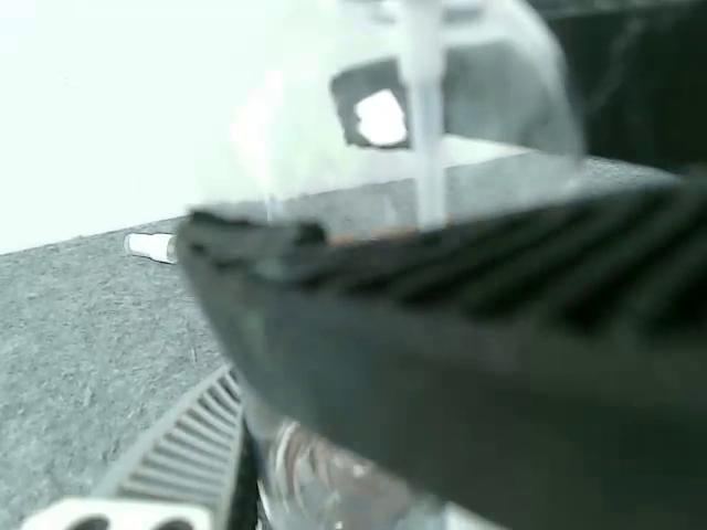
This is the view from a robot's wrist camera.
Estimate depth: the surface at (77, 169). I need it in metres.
0.417 m
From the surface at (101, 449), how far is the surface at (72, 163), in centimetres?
25.9 cm
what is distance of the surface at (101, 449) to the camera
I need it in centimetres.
25.9 cm
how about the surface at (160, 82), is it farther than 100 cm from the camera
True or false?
false
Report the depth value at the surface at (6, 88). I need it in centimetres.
36.5 cm
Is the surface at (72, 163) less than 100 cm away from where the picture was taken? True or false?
true
